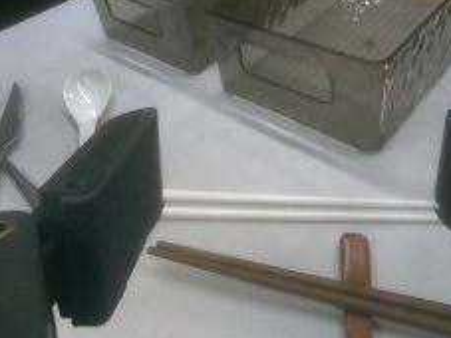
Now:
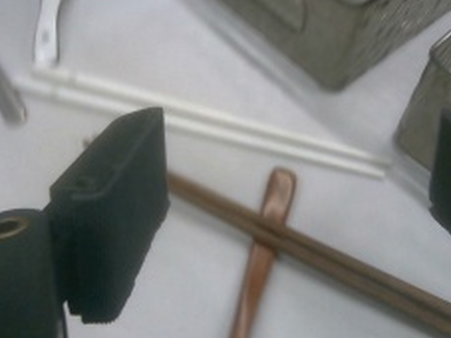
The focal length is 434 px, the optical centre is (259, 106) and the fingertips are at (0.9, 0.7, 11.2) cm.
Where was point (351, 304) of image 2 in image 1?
out of view
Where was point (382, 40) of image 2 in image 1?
[406, 94]
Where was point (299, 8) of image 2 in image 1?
[324, 80]
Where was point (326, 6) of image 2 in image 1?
[351, 71]
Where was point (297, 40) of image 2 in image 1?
[328, 111]
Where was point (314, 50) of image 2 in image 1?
[347, 117]
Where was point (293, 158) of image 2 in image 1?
[356, 222]
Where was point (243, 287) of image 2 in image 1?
out of view
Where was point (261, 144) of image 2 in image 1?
[320, 215]
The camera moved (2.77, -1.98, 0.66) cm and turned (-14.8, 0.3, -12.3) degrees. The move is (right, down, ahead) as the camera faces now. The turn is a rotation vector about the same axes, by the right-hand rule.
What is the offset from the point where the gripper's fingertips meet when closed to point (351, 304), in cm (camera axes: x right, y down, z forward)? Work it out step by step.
Same point in image 1: out of view, so can't triangulate
Depth ≈ 21.4 cm
Right of the camera ≈ 4.6 cm
Down from the camera ≈ 9.9 cm
Offset = (right, down, depth) - fingertips = (4.6, 9.9, 21.4) - (0.9, 0.7, 11.2) = (3.7, 9.2, 10.2) cm
Between the fingers? no
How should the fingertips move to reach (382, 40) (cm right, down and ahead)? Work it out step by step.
Same point in image 1: (406, 94)
Lens distortion: small
With the camera's turn undone = (406, 94) rotated by (14.8, -0.3, 12.3) degrees = (420, 13)
Parallax in x = 420 - 382 = 38 px
Pixels from centre = 420 - 259 = 161 px
Depth = (focal length × move right - pixels from centre × move ahead) / parallax = (434 × 2.77 - 161 × 0.66) / 38 = (1202.18 - 106.26) / 38 = 1095.92 / 38 = 28.8 cm
Right of the camera = (x - centre x) × depth / focal length = (382 - 259) × 28.8 / 434 = 8.2 cm
Down from the camera = (y - centre y) × depth / focal length = (40 - 106) × 28.8 / 434 = -4.4 cm
Offset = (right, down, depth) - fingertips = (8.2, -4.4, 28.8) - (0.9, 0.7, 11.2) = (7.3, -5.1, 17.6) cm
Between the fingers? no
